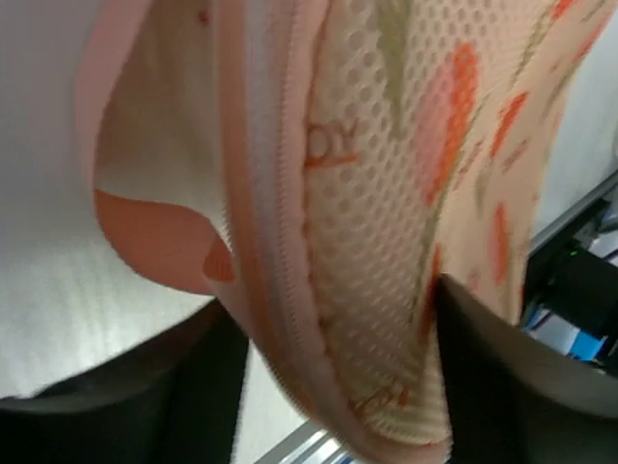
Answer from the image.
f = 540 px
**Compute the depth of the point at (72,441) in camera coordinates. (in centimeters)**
It's 5.6 cm away.

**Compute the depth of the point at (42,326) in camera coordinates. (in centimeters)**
It's 13.5 cm away.

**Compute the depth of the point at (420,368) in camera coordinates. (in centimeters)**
It's 12.8 cm away.

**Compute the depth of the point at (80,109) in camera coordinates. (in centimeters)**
It's 11.4 cm away.

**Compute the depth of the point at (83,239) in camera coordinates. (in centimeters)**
It's 13.1 cm away.

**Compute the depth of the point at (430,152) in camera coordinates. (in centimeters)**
It's 10.0 cm away.

